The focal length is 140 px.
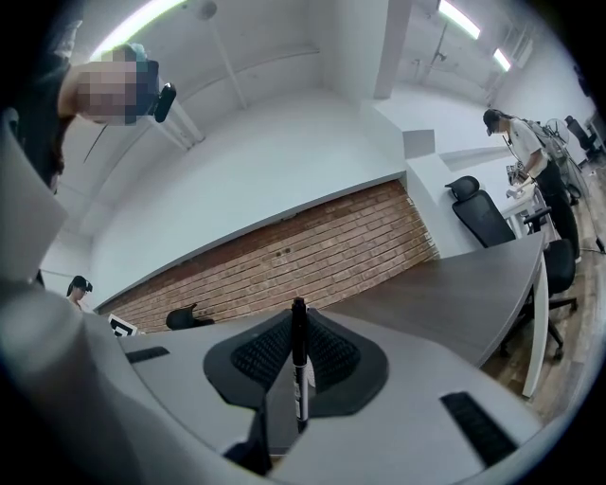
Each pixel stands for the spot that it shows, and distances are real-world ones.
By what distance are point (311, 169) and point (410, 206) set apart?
856 mm

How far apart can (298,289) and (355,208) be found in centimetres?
71.8

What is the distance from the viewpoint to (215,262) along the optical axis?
1.049m

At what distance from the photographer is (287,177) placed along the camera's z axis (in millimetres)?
1011

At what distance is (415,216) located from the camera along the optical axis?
3.169 feet

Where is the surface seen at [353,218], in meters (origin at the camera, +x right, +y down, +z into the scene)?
(0.370, -0.159, 1.017)

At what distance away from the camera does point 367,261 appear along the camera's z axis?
924 mm

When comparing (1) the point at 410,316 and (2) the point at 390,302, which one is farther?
(2) the point at 390,302

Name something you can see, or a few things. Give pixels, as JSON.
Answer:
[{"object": "black marker", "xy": [298, 366]}]

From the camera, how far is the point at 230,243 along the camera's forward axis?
1076 mm

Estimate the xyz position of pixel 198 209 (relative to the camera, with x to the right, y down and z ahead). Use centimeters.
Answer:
(-89.8, -25.6, 104.7)

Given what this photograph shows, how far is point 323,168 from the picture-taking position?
1001 mm

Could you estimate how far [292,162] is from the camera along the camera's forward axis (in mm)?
1047

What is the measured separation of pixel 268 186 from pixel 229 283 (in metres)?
0.795

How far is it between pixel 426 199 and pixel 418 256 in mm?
427

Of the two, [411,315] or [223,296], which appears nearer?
[411,315]

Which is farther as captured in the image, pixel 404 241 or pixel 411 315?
pixel 404 241

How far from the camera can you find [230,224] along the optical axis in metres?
0.966
